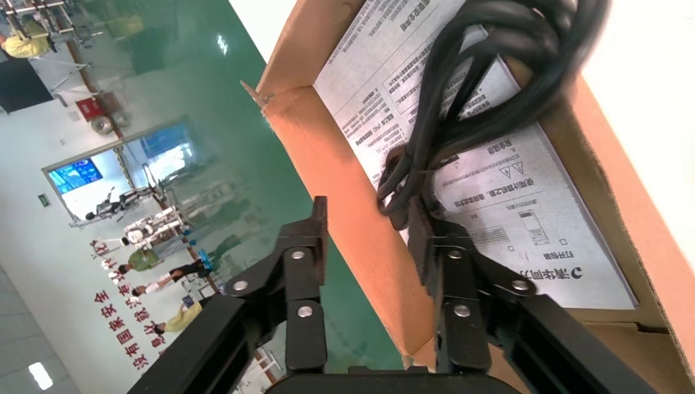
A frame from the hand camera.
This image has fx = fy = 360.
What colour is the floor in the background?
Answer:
The floor is green.
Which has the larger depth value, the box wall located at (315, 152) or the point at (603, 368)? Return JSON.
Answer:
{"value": "box wall located at (315, 152)"}
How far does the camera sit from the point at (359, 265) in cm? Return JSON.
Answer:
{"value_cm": 28.2}
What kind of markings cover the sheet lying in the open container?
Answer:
It has printed black text and small diagrams.
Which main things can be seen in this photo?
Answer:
A gripper, a cardboard box, a black cable, a printed sheet, and people and equipment in a room behind are in view.
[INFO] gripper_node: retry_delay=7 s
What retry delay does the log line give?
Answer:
The log line gives a retry delay of 7 s.
